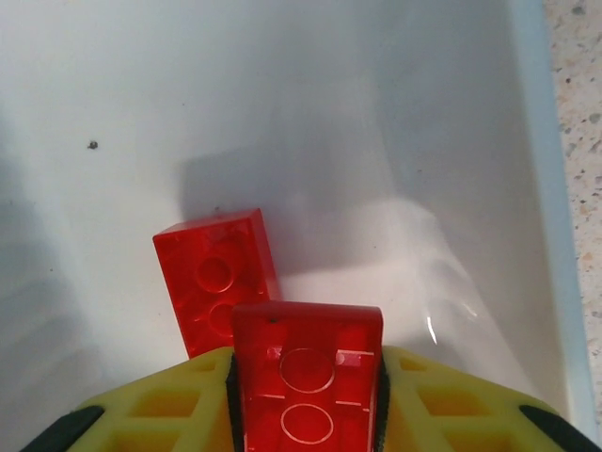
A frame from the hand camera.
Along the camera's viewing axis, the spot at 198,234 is 11.4 centimetres out.
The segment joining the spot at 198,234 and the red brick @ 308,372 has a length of 5.7 centimetres.
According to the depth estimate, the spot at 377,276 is 13.7 centimetres from the camera.
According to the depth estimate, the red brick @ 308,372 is 7.9 centimetres from the camera.
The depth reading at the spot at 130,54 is 12.4 centimetres.
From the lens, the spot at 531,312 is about 14.2 centimetres away.
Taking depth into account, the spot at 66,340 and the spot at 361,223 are 12.0 centimetres apart.
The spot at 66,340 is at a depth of 13.8 centimetres.
